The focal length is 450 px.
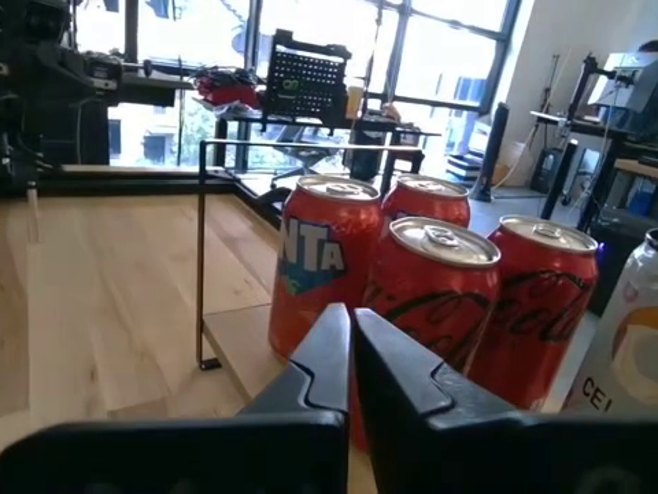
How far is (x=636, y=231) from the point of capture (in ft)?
8.361

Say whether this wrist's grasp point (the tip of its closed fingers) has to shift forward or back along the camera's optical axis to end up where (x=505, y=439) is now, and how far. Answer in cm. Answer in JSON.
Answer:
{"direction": "back", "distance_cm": 7.0}

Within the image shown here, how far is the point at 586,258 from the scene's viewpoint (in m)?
0.243

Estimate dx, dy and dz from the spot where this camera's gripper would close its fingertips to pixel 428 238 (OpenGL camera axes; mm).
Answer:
(40, 23, -108)

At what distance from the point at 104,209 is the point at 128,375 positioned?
0.377 metres

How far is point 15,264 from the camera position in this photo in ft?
1.491

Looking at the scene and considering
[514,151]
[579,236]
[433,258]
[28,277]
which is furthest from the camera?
[514,151]

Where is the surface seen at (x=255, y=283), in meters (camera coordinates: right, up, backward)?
(-0.084, -0.041, -0.506)

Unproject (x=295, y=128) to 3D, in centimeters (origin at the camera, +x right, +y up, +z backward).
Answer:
(-29.5, 103.9, -389.5)

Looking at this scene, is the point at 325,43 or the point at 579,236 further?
the point at 325,43

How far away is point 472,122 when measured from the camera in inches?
216.66

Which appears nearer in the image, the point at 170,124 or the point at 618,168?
the point at 618,168

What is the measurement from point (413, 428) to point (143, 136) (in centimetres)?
395.0

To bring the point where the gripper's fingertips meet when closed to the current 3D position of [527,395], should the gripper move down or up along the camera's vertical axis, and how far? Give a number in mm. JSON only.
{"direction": "down", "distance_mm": 70}

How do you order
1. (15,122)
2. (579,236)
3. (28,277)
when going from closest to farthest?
1. (579,236)
2. (28,277)
3. (15,122)

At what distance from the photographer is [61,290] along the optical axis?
0.427 meters

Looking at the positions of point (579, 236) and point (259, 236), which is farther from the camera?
point (259, 236)

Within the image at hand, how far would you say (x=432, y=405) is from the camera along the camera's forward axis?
0.061 m

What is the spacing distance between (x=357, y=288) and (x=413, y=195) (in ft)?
0.271

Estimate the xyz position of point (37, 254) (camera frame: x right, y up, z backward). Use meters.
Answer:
(-0.322, -0.008, -0.480)

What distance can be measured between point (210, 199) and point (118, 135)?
325.2 cm

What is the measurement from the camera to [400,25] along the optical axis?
4609 millimetres

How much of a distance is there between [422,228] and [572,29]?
616.5cm

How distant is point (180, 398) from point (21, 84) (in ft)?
1.281

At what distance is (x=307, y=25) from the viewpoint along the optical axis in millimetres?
3803

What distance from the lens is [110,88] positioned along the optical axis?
55.0 cm

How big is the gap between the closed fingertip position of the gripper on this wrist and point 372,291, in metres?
0.109
